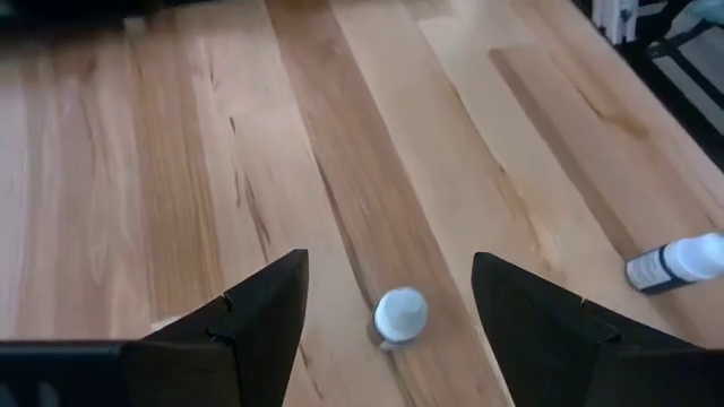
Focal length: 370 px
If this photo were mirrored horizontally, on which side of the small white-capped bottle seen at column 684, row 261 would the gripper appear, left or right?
right

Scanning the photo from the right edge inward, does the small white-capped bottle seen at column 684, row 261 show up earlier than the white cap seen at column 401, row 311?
yes

